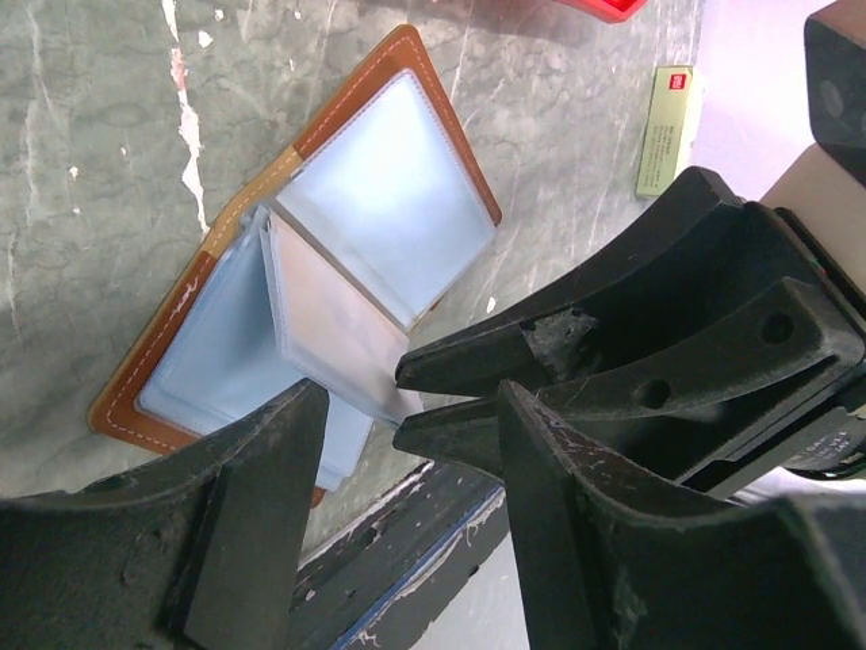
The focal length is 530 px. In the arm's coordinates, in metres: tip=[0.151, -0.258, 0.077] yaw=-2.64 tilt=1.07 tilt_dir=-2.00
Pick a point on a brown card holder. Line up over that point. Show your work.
Brown card holder: pixel (115, 416)
Where the gripper would land: (363, 373)
Offset right in the image ~ -0.056 m
Offset up in the image ~ -0.004 m
Image right, in the arm's axes = (cos(yaw), sin(yaw)) = (cos(-2.64), sin(-2.64)) = (-0.877, -0.481)
Image up, in the arm's axes = (-sin(yaw), cos(yaw)) = (0.481, -0.877)
Move = offset right * image right + offset up * image up = -0.056 * (-0.877, -0.481) + (-0.004) * (0.481, -0.877) = (0.047, 0.030) m
New position = tip + move = (0.151, -0.258) + (0.047, 0.030) = (0.198, -0.228) m
Length of the move = sqrt(0.047**2 + 0.030**2) = 0.056 m
Already lined up (within 0.02 m)? 0.056 >= 0.02, so no
